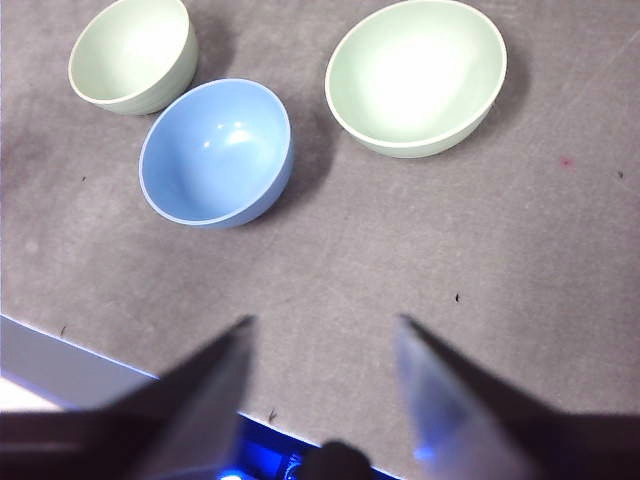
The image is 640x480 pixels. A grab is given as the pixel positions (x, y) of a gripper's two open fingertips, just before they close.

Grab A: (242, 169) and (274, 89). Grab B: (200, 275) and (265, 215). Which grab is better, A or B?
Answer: A

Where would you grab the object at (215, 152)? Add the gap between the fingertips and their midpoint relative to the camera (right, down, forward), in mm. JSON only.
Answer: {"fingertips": [[160, 224], [220, 168]], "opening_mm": 71, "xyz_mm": [-120, -37, 394]}

